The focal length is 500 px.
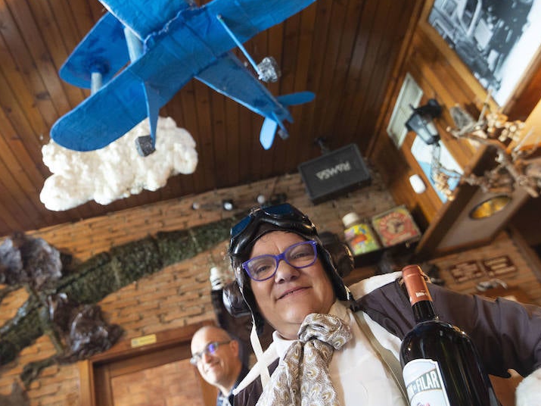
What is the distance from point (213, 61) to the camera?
2469 mm

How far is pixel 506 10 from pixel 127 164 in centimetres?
263

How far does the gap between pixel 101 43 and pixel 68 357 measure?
117 inches

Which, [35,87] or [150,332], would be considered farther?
[150,332]

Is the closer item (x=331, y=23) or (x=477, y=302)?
(x=477, y=302)

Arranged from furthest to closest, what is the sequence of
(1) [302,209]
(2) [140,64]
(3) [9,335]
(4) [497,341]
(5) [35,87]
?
(1) [302,209], (3) [9,335], (5) [35,87], (2) [140,64], (4) [497,341]

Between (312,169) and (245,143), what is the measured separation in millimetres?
713

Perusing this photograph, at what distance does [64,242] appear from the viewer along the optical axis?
16.5 ft

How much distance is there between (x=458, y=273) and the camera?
5.03m

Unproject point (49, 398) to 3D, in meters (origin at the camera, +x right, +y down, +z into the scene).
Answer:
(-1.92, 1.69, 4.19)

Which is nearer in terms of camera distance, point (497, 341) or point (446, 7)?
point (497, 341)

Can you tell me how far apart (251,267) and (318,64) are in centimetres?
332

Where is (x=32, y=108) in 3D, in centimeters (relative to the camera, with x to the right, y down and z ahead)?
(-190, -75, 375)

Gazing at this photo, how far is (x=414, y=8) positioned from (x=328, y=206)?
211 centimetres

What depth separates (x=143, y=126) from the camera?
137 inches

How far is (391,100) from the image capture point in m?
4.93

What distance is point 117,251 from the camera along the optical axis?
498 centimetres

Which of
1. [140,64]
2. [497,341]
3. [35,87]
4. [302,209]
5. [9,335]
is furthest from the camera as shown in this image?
[302,209]

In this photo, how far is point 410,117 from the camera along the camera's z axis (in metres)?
4.24

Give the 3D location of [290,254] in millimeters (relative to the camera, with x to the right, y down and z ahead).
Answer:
(43, 128, 1272)

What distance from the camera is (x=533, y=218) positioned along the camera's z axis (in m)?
5.57

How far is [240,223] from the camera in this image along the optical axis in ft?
4.48

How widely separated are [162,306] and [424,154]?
2.76m
